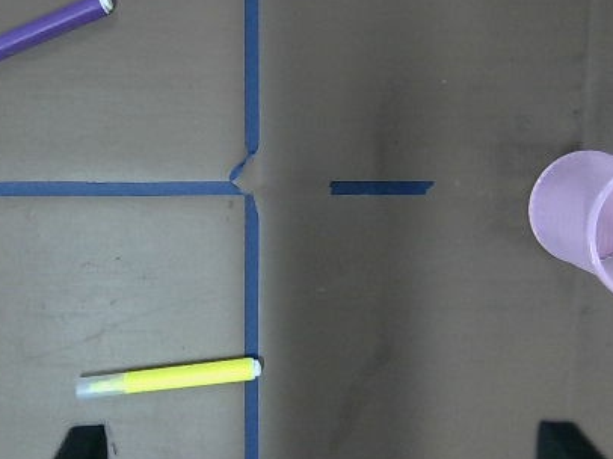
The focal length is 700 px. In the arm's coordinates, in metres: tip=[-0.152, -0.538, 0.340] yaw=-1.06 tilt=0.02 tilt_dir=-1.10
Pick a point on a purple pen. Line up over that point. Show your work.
Purple pen: pixel (20, 41)
Spot straight below the gripper: (279, 209)
Offset right in the picture ≈ -0.175 m
Offset up in the picture ≈ 0.119 m
Picture right, in the arm's axes = (cos(yaw), sin(yaw)) = (cos(-1.06), sin(-1.06)) = (0.489, -0.872)
Picture up, in the arm's axes = (-sin(yaw), cos(yaw)) = (0.872, 0.489)
Move = offset right × picture right + offset up × picture up = -0.175 × (0.489, -0.872) + 0.119 × (0.872, 0.489) = (0.018, 0.211) m
New position = tip + move = (-0.152, -0.538) + (0.018, 0.211) = (-0.134, -0.327) m
Distance to move = √(0.018² + 0.211²) = 0.212 m
Already lined up (within 0.02 m)? 0.212 ≥ 0.02, so no
